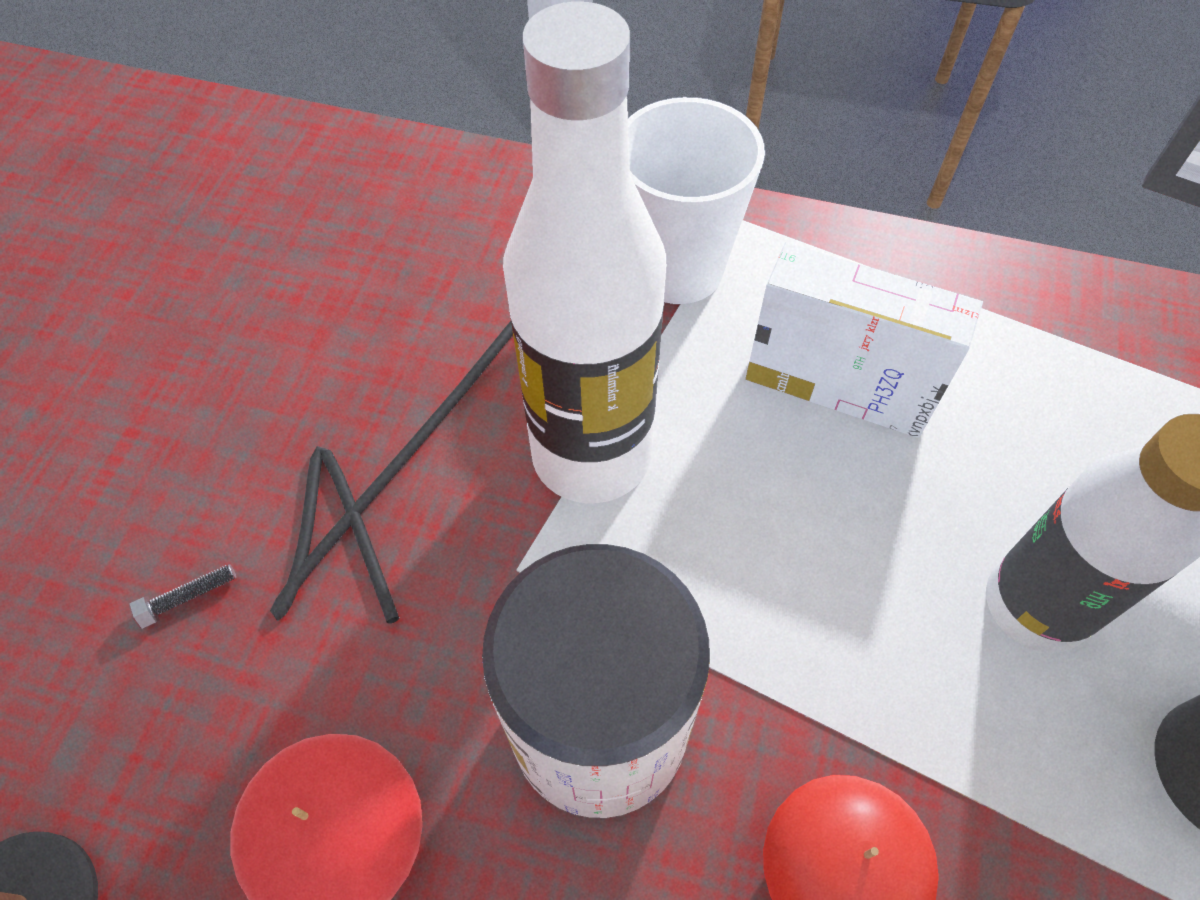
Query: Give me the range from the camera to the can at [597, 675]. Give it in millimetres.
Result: Somewhere near 289 millimeters.
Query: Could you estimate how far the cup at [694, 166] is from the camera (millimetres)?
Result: Somewhere near 485 millimeters.
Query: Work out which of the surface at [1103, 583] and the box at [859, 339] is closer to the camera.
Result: The surface at [1103, 583] is closer.
